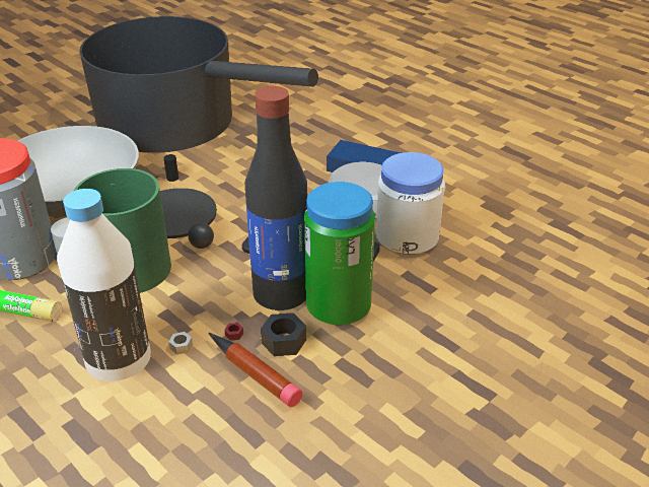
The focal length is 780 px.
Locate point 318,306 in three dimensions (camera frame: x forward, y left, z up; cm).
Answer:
(77.9, 0.6, -6.3)

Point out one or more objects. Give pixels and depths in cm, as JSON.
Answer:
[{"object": "nut", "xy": [179, 339], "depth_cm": 77.1}, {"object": "bottle", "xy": [276, 207], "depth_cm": 73.3}, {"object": "pot", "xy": [169, 96], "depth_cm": 101.7}, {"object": "cap", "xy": [170, 167], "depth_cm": 99.4}]

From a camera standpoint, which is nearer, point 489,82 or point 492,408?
point 492,408

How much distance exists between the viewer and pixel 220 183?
100.4cm

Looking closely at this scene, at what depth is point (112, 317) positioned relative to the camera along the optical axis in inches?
27.08

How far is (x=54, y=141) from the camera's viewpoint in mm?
1015

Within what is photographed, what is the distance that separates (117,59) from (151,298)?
0.48 m

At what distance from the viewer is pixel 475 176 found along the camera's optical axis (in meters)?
1.02

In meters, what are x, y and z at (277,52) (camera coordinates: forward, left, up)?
(1.328, 0.080, 0.324)

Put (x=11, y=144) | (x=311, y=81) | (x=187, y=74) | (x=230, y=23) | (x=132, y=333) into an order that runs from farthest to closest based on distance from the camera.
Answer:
(x=230, y=23) → (x=187, y=74) → (x=311, y=81) → (x=11, y=144) → (x=132, y=333)

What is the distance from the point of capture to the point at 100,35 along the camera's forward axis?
3.648 feet

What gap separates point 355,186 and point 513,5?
2.990ft

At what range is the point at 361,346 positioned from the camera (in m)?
0.77

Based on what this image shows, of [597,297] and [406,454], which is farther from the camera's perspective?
[597,297]

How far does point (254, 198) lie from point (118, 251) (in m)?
0.14

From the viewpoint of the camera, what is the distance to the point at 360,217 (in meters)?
0.72

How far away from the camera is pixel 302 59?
130.5cm

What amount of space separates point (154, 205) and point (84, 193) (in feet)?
0.47
